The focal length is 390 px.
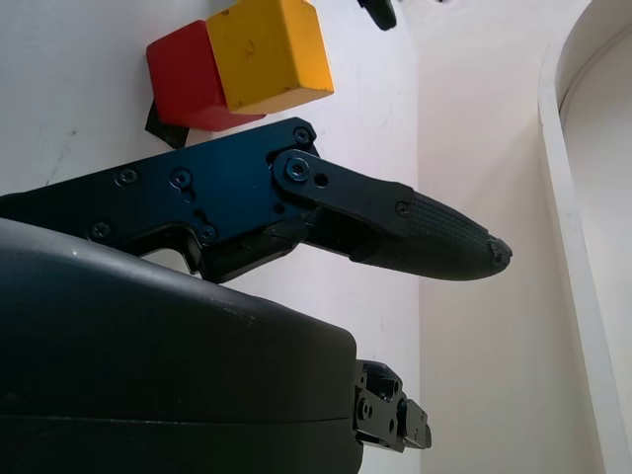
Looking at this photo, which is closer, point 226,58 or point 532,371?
point 226,58

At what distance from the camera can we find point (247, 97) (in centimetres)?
20.8

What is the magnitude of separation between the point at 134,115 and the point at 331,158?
25.6cm

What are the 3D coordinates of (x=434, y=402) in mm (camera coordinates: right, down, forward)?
(186, 280, 657)

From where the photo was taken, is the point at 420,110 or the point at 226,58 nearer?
the point at 226,58

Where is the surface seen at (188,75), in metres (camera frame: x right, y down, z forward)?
(-0.077, -0.092, 0.218)

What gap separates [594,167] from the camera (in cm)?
83.2

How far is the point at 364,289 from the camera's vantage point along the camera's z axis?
0.483 metres

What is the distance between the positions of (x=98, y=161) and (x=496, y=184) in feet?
2.538

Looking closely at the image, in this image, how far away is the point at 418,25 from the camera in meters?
1.054

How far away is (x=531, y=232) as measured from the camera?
0.736 meters

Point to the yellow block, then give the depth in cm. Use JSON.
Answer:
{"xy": [269, 50], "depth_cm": 19.5}

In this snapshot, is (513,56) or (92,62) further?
(513,56)

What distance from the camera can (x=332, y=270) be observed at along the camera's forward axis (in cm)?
41.6

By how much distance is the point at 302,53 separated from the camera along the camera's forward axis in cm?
19.7

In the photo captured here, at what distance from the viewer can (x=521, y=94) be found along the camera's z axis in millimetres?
876

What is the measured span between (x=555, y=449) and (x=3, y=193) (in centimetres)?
72.2

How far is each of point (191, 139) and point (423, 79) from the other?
2.837ft
